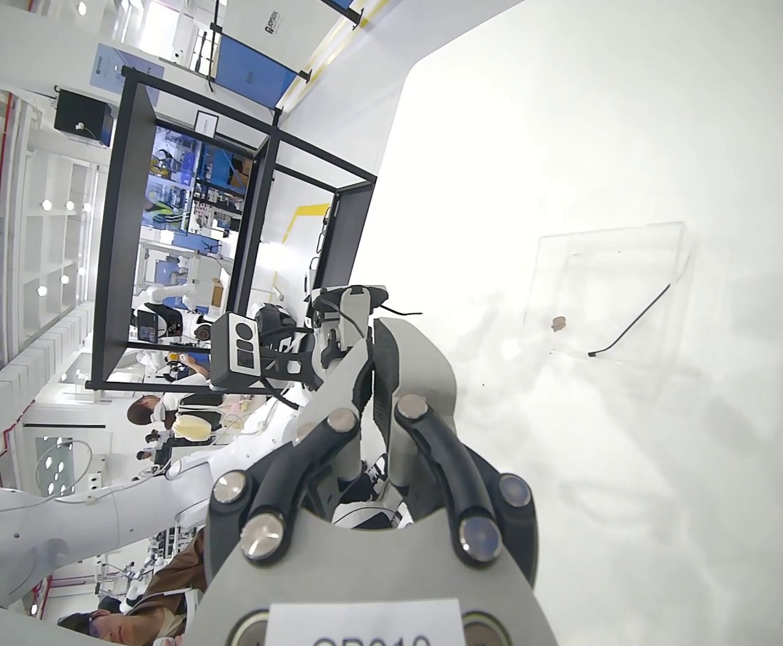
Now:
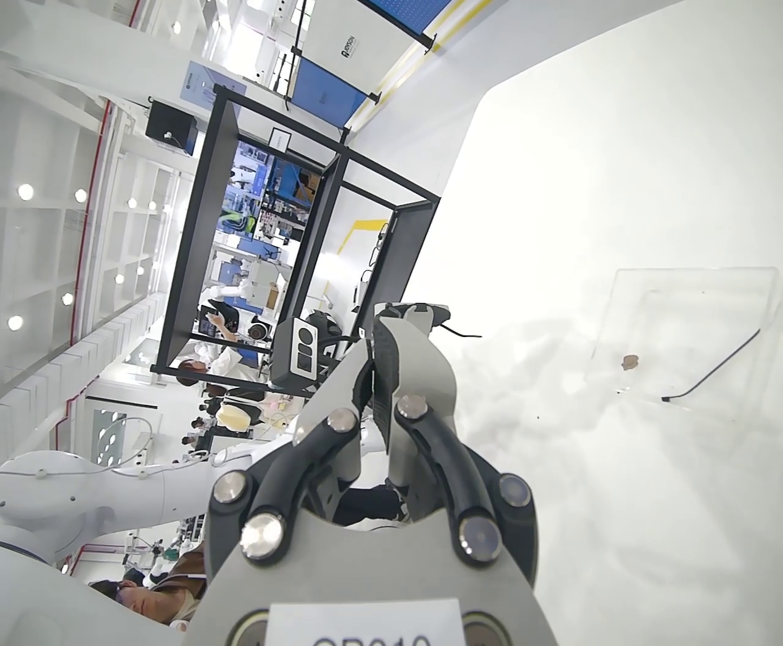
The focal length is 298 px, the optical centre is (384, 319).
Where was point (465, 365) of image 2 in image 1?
hidden
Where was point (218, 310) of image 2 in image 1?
[158, 313]
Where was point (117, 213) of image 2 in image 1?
[31, 217]
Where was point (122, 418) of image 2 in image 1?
[68, 443]
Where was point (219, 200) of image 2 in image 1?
[142, 193]
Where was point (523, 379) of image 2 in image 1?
[467, 350]
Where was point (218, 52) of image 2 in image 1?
[130, 33]
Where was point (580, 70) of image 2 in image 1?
[501, 41]
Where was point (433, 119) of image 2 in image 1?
[369, 96]
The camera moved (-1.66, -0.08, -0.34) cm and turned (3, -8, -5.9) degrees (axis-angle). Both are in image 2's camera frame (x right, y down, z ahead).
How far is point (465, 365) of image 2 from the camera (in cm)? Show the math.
Match in image 1: hidden, so can't triangulate
Depth by eye ≈ 40.7 cm
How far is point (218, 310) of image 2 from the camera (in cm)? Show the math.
Match in image 1: (158, 313)
Lens distortion: small
With the camera's turn undone = (158, 313) rotated by (-3, 8, 5.9) degrees = (219, 309)
Parallax in x = 219 − 218 = 1 px, too small to triangulate
Depth by eye ≈ 235.7 cm
